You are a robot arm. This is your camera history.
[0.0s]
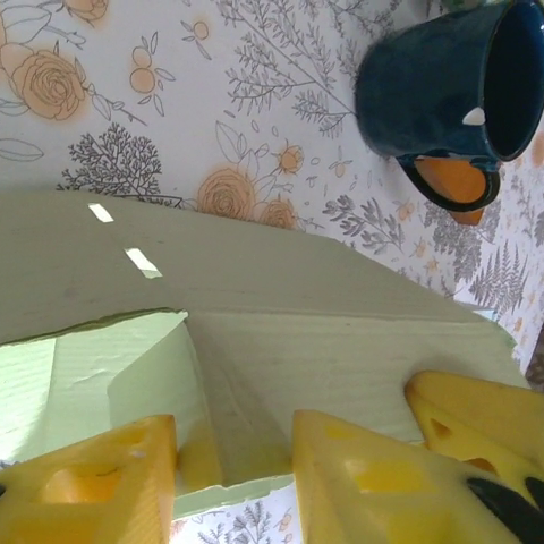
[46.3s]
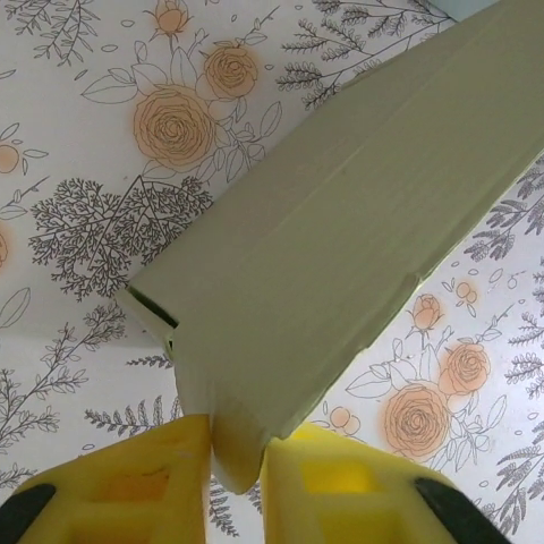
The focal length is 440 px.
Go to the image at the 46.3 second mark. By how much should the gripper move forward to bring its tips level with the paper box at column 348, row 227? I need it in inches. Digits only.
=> 1.0
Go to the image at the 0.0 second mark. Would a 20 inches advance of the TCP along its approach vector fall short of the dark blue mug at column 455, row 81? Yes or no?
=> no
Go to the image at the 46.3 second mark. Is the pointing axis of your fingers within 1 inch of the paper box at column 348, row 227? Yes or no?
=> no
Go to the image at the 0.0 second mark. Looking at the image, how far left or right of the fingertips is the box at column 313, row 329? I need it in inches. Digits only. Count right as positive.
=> 0.9
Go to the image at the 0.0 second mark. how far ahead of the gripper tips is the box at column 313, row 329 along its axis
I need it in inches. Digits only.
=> 1.4
